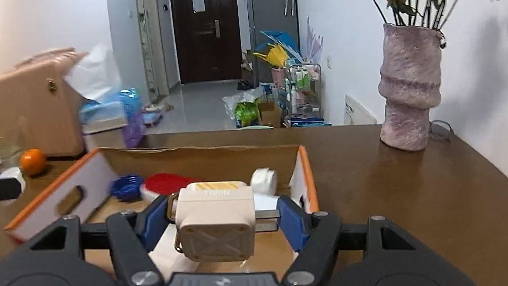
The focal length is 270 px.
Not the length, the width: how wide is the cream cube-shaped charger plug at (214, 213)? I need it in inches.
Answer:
1.4 in
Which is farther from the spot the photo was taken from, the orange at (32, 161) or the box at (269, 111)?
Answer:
the box
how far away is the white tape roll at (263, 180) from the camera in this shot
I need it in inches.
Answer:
13.0 in
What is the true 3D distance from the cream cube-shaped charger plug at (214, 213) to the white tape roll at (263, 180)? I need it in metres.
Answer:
0.217 m
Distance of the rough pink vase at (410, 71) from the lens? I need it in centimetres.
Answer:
36.5 cm
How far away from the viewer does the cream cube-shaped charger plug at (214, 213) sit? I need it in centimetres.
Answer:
12.0 cm
